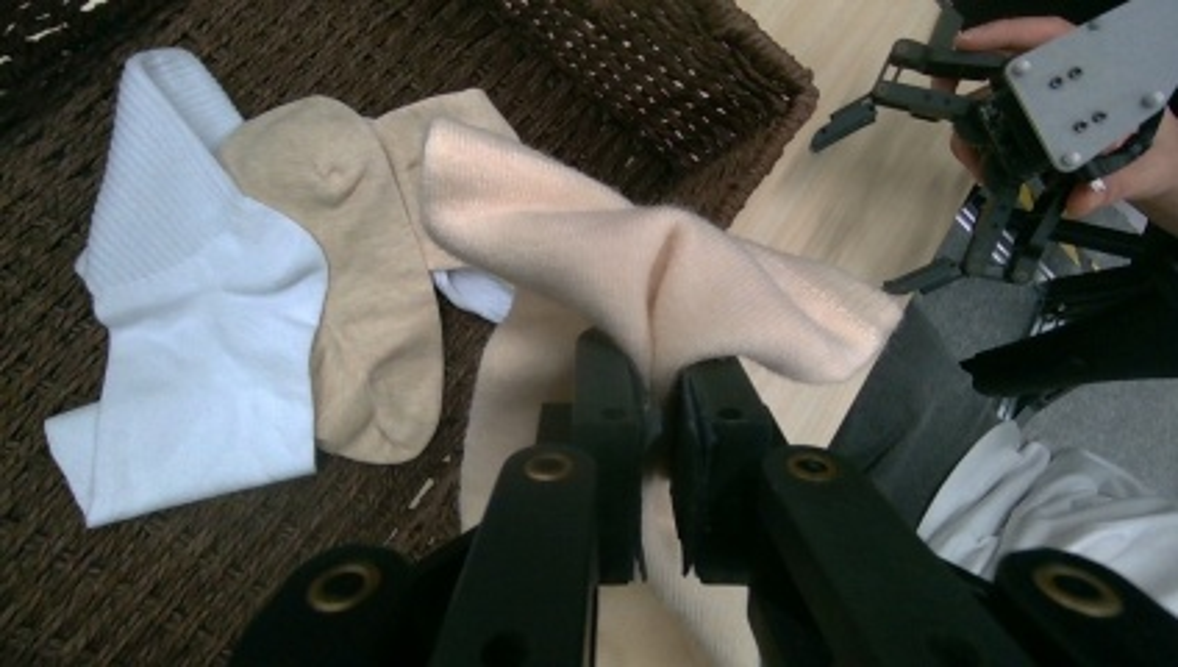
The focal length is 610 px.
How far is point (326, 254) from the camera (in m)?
0.266
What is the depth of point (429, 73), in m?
0.307
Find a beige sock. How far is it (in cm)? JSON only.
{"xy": [304, 159], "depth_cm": 25.2}
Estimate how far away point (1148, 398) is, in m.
1.469
